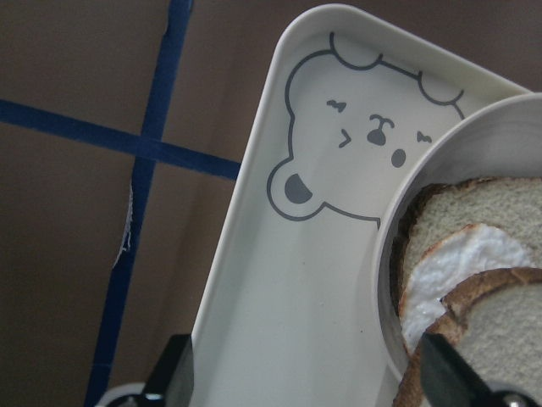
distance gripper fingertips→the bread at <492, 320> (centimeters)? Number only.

9.9

